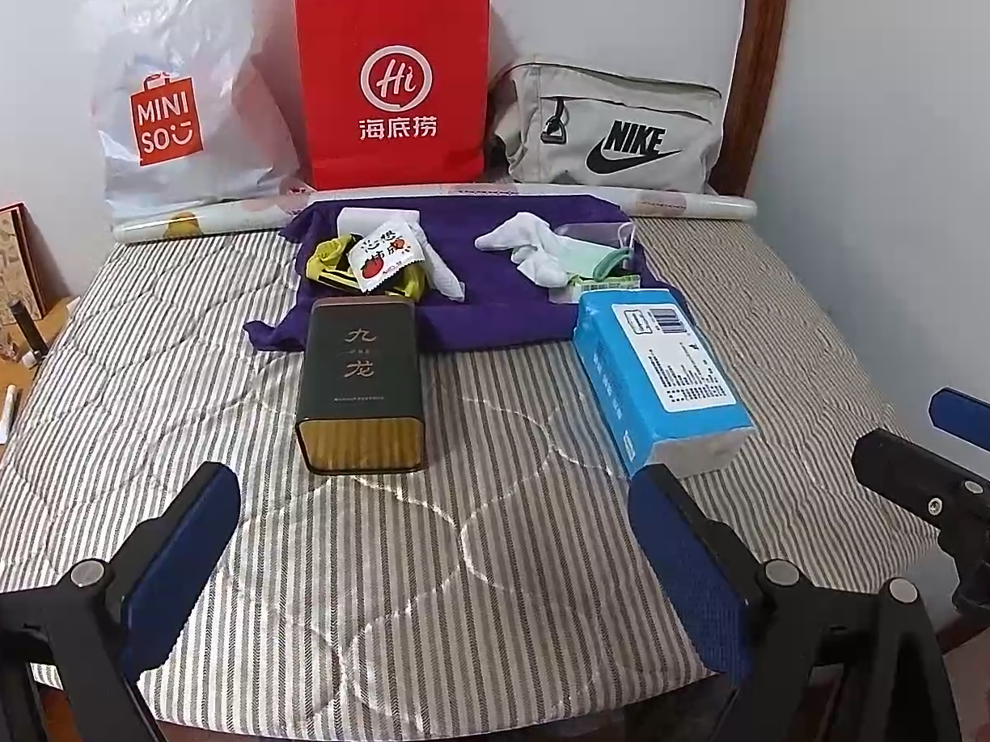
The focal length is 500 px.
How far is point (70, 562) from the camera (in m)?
0.254
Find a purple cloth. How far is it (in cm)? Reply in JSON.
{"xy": [492, 286], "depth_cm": 48.4}
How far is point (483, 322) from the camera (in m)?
0.406
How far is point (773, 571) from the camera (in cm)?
6.5
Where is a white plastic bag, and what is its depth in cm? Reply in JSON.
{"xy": [184, 92], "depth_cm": 45.4}
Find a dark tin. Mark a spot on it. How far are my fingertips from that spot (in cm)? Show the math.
Where the fingertips would meet: at (433, 458), depth ≈ 13.1 cm
Dark tin: at (362, 387), depth ≈ 30.8 cm
Ahead = object depth − fingertip depth = 30.8 − 13.1 = 17.7 cm
Right of the fingertips ≈ -4.5 cm
Down from the fingertips ≈ 0.2 cm
Distance = √(ahead² + right² + down²) = √(17.7² + (-4.5)² + 0.2²) = 18.3 cm
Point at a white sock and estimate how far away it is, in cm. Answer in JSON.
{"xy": [528, 246], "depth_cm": 47.3}
